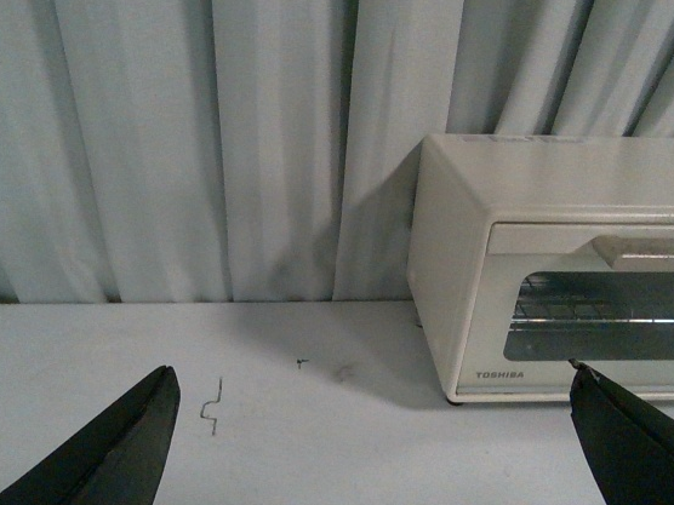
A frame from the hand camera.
When you look at this photo, can you tell me which of the two, the spot at pixel x=80, y=503 or the spot at pixel x=1, y=348, is positioned farther away from the camera that took it? Answer in a sentence.
=> Between the spot at pixel x=80, y=503 and the spot at pixel x=1, y=348, the object deeper in the scene is the spot at pixel x=1, y=348.
When you look at this photo, can you tell me which of the two, the spot at pixel x=100, y=491 or the spot at pixel x=461, y=310, is positioned farther away from the camera that took it? Answer in a sentence.
=> Between the spot at pixel x=100, y=491 and the spot at pixel x=461, y=310, the object deeper in the scene is the spot at pixel x=461, y=310.
From the camera's point of view, is the spot at pixel x=43, y=1 more than 200mm away?
=> yes
